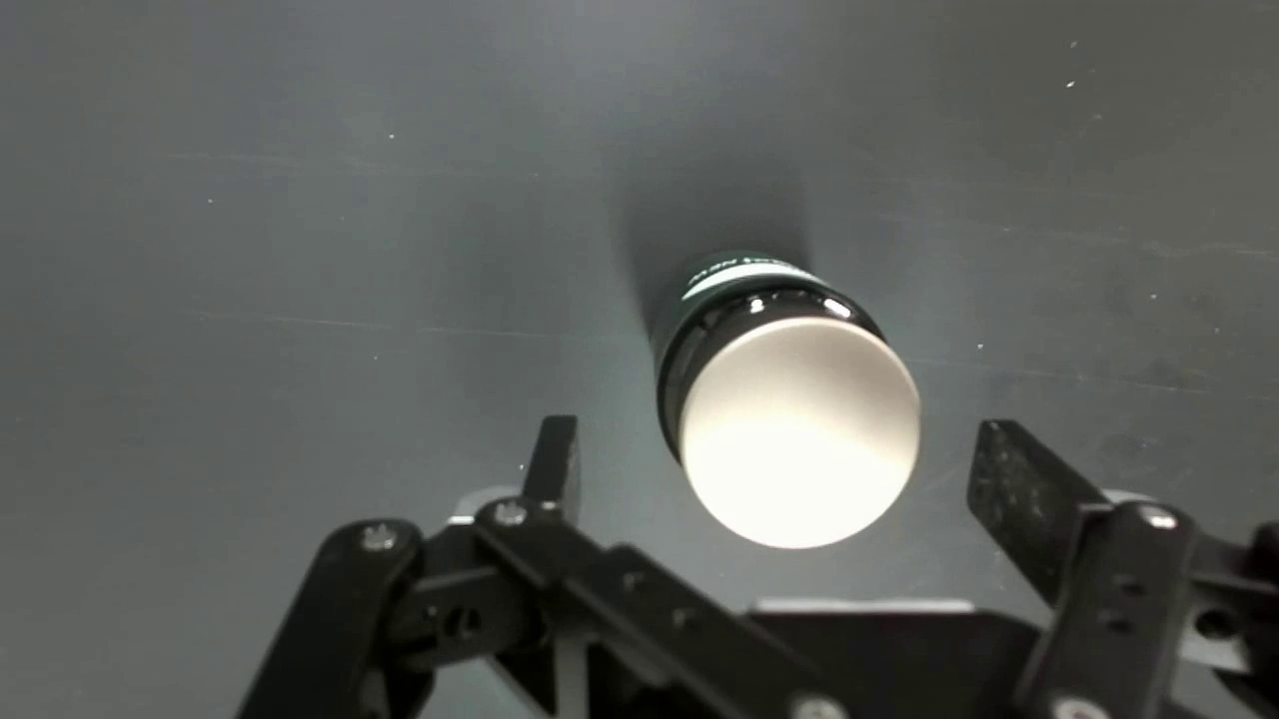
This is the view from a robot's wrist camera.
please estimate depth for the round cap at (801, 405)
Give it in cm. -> About 16.4 centimeters.
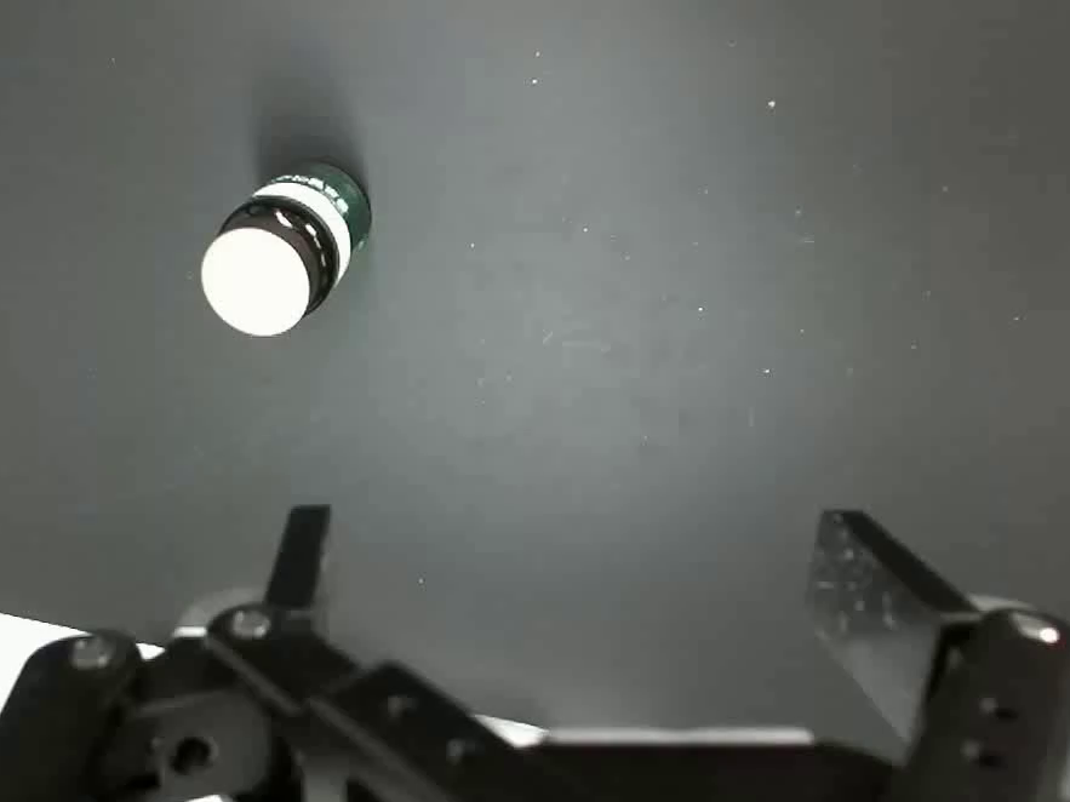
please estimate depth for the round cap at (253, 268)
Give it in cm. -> About 43.0 centimeters.
